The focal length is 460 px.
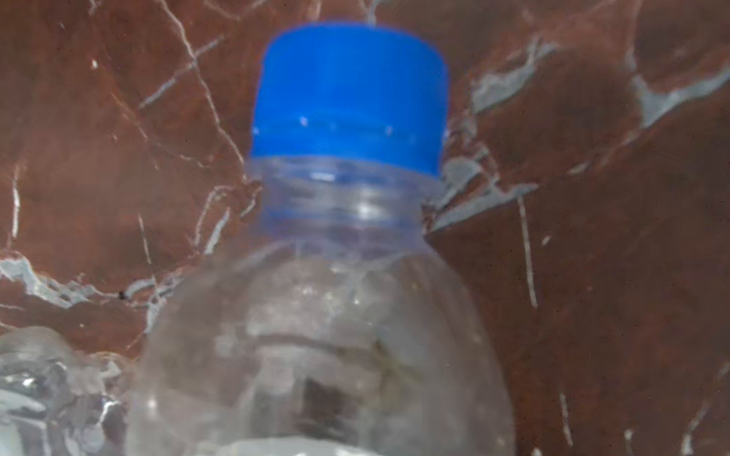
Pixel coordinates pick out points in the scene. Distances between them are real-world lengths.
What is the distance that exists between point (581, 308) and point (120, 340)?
116mm

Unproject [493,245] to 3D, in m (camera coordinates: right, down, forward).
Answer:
(0.027, 0.004, 0.102)

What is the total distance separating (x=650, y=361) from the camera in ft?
0.310

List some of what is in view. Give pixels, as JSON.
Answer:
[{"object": "upright clear plastic bottle", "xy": [319, 426]}]

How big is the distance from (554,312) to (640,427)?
1.06 inches

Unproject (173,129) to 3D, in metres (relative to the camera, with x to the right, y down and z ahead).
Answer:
(-0.051, -0.024, 0.121)

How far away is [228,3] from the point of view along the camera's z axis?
0.119m

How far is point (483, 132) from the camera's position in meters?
0.104

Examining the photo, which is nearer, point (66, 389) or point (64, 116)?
point (66, 389)

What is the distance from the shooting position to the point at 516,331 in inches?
3.94

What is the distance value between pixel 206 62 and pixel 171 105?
1.4 centimetres

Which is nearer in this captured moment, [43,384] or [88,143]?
[43,384]

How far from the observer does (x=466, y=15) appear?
10.7 cm

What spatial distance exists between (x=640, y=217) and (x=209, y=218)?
0.316 ft

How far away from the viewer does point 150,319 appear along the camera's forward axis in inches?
4.70

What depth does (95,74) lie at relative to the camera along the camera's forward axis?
12.7 cm

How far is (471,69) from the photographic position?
0.346 ft

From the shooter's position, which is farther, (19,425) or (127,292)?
(127,292)
